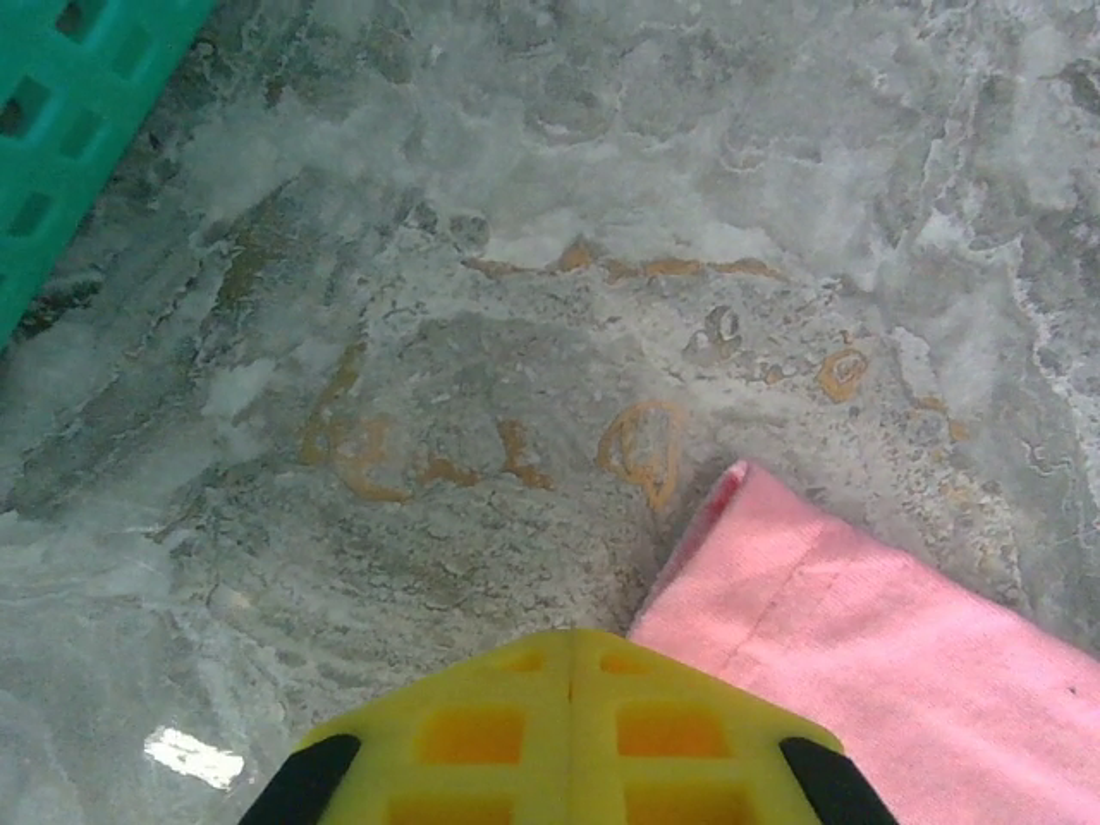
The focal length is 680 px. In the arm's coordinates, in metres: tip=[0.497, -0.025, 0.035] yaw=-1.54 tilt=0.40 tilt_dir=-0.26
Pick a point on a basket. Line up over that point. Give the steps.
Basket: pixel (86, 64)
Spot straight below the gripper: (557, 629)
Gap right in the picture ≈ -0.058 m
Gap up in the picture ≈ 0.078 m
Picture right, in the arm's axes = (cos(yaw), sin(yaw)) = (cos(-1.54), sin(-1.54)) = (0.031, -1.000)
Picture up, in the arm's axes = (-sin(yaw), cos(yaw)) = (1.000, 0.031)
Move = gap right × picture right + gap up × picture up = -0.058 × (0.031, -1.000) + 0.078 × (1.000, 0.031) = (0.076, 0.060) m
Target = tip + move = (0.497, -0.025) + (0.076, 0.060) = (0.573, 0.035) m
Distance to move = √(0.076² + 0.060²) = 0.097 m
Lined up to begin with (within 0.02 m)? 0.097 ≥ 0.02, so no
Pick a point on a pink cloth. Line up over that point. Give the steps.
Pink cloth: pixel (959, 708)
Spot straight below the gripper: (557, 629)
Gap right in the picture ≈ 0.068 m
Gap up in the picture ≈ -0.016 m
Picture right, in the arm's axes = (cos(yaw), sin(yaw)) = (cos(-1.54), sin(-1.54)) = (0.031, -1.000)
Picture up, in the arm's axes = (-sin(yaw), cos(yaw)) = (1.000, 0.031)
Move = gap right × picture right + gap up × picture up = 0.068 × (0.031, -1.000) + (-0.016) × (1.000, 0.031) = (-0.014, -0.068) m
Target = tip + move = (0.497, -0.025) + (-0.014, -0.068) = (0.483, -0.093) m
Distance to move = √((-0.014)² + (-0.068)²) = 0.069 m
Lined up to begin with (within 0.02 m)? 0.069 ≥ 0.02, so no
